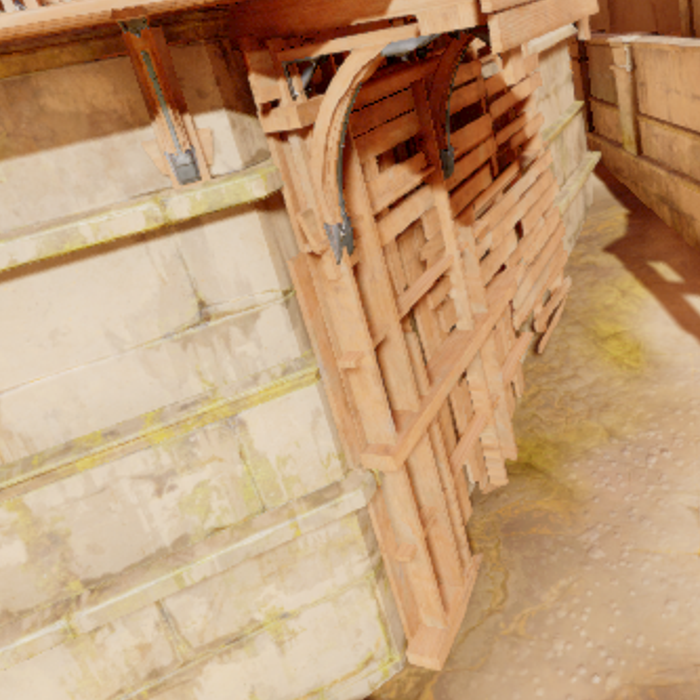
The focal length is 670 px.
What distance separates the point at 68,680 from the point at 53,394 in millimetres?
1855

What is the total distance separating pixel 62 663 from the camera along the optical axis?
4846 mm

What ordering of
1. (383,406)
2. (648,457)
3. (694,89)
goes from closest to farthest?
(383,406)
(648,457)
(694,89)

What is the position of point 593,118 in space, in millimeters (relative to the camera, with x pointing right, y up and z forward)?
(4611, 4370, 11663)

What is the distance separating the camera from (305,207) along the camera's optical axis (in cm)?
409

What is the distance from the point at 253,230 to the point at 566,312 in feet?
18.0

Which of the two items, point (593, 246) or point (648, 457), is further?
point (593, 246)

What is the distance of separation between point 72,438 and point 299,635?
2133 millimetres

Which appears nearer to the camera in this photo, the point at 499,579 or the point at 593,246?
the point at 499,579

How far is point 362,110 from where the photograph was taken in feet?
14.5

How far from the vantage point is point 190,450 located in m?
4.50

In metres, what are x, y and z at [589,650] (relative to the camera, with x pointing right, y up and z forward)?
(1.79, -2.16, 5.12)

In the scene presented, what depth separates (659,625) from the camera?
5.03 meters

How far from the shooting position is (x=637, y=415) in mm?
6777

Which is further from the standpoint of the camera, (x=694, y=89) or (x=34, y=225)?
(x=694, y=89)

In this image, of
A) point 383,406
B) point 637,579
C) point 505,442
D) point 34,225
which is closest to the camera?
point 34,225

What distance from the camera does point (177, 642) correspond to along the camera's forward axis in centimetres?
501

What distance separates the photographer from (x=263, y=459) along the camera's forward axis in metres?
4.65

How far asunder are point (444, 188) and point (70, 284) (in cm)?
274

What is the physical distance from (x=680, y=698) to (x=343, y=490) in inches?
103

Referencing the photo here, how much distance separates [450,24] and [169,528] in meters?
3.45

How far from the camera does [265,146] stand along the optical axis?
4107 millimetres

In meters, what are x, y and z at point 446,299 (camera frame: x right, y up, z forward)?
(0.86, 0.46, 5.80)
